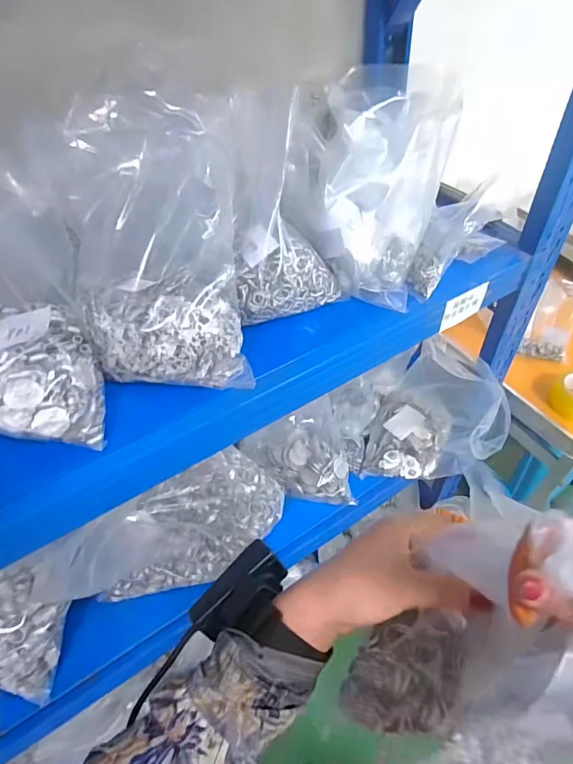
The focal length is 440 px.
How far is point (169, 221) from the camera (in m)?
0.347
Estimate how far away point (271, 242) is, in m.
0.458
